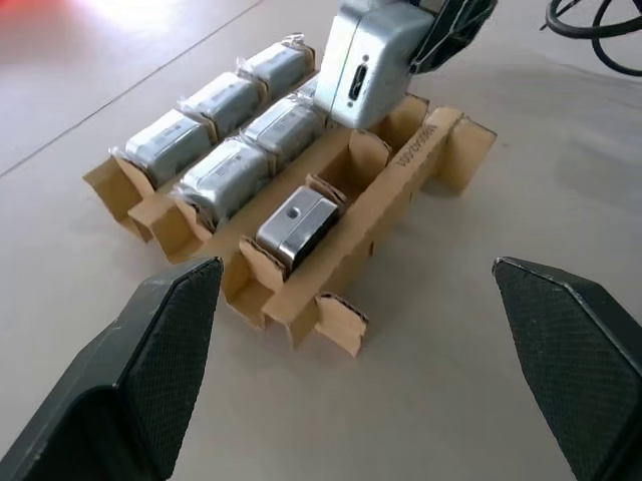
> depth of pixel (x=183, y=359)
Around 2.9 inches.
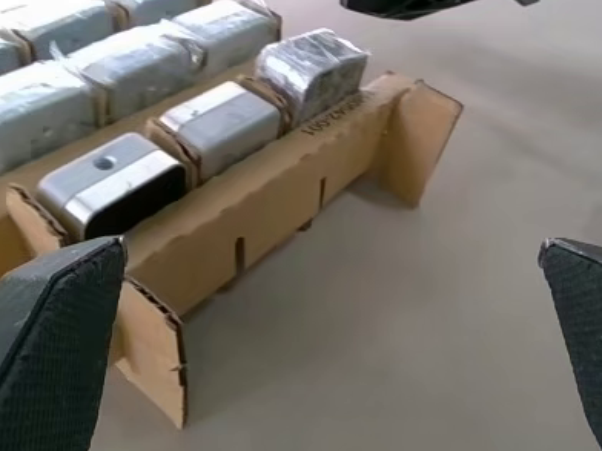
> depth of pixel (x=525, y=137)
Around 11.6 inches.
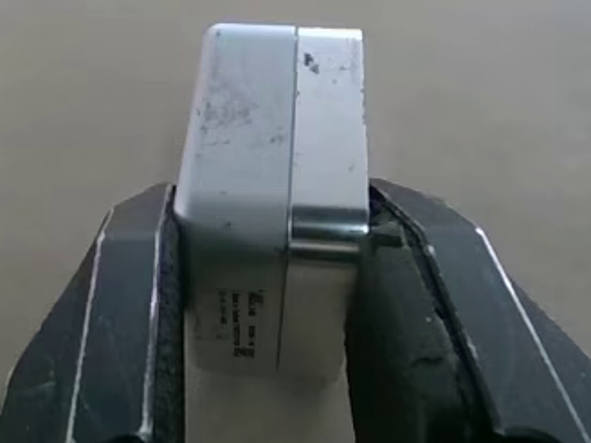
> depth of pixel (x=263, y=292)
Around 3.4 inches.
